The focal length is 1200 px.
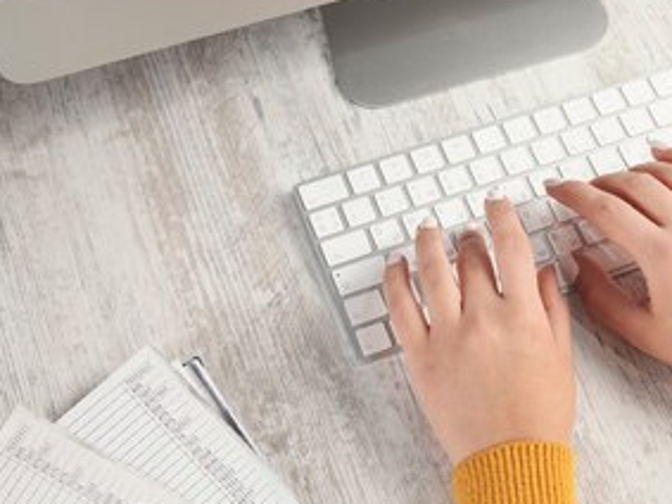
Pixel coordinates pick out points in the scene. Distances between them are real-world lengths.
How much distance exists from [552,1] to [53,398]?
1.32 ft

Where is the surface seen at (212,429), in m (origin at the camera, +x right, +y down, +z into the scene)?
(-0.06, 0.09, 0.63)

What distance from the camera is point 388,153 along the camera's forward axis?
735 millimetres

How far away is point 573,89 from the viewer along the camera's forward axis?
2.50 ft

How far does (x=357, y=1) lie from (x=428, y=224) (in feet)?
0.60

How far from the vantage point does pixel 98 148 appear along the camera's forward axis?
74 cm

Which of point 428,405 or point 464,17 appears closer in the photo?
point 428,405

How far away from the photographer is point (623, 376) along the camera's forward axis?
661 mm

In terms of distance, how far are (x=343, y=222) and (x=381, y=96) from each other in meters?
0.10

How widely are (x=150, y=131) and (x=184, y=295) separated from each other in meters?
0.12

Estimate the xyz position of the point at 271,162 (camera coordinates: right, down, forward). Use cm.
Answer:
(-4, -5, 74)

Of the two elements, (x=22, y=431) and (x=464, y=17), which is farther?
(x=464, y=17)

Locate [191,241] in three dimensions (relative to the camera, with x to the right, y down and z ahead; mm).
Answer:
(-82, -6, 706)

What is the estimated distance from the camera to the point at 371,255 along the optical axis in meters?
0.68

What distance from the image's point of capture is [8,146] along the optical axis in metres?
0.75

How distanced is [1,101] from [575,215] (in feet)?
1.17

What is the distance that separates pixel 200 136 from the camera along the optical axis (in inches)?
29.4

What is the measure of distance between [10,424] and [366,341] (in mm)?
187

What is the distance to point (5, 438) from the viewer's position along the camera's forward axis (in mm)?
625

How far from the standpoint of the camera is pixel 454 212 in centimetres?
69

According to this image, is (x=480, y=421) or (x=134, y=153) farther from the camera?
(x=134, y=153)
